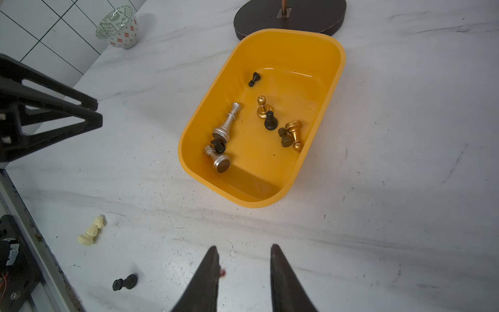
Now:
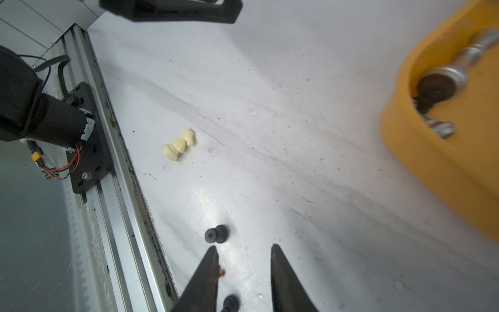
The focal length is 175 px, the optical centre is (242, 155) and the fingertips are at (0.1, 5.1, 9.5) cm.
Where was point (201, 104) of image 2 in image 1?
[106, 193]
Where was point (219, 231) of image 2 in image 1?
[126, 279]
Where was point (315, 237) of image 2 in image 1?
[188, 249]
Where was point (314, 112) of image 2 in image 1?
[175, 170]
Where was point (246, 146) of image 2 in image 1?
[140, 210]
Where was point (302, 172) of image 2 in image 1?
[175, 211]
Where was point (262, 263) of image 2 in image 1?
[161, 286]
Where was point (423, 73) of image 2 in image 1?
[212, 132]
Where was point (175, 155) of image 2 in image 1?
[91, 240]
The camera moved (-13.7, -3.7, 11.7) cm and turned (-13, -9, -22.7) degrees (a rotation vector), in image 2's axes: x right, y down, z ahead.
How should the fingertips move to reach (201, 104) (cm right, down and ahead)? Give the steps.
Match in image 1: (106, 193)
Lens distortion: small
Corrected for the turn = (106, 193) rotated by (13, 9, 22.7) degrees = (148, 107)
Parallax in x = 148 - 201 = -53 px
Pixels from centre = 148 - 242 = -94 px
Depth = (focal length × move right - pixels from centre × move ahead) / parallax = (175 × (-13.7) - (-94) × 11.7) / (-53) = (-2397.5 - (-1099.8)) / (-53) = -1297.7 / (-53) = 24.5 cm
Right of the camera ≈ -5.7 cm
Down from the camera ≈ -6.7 cm
From the fingertips = (right, down, depth) - fingertips = (-5.7, -6.7, 24.5) - (0.1, 5.1, 9.5) = (-5.8, -11.8, 15.0) cm
Between the fingers? no
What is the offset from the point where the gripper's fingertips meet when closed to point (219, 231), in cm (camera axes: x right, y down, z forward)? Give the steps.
Match in image 1: (126, 279)
Lens distortion: small
Corrected for the turn = (126, 279) rotated by (13, 9, 22.7) degrees = (146, 182)
Parallax in x = 146 - 219 = -73 px
Pixels from centre = 146 - 242 = -96 px
Depth = (focal length × move right - pixels from centre × move ahead) / parallax = (175 × (-13.7) - (-96) × 11.7) / (-73) = (-2397.5 - (-1123.2)) / (-73) = -1274.3 / (-73) = 17.5 cm
Right of the camera ≈ -2.3 cm
Down from the camera ≈ 7.0 cm
From the fingertips = (right, down, depth) - fingertips = (-2.3, 7.0, 17.5) - (0.1, 5.1, 9.5) = (-2.4, 1.9, 8.0) cm
Between the fingers? no
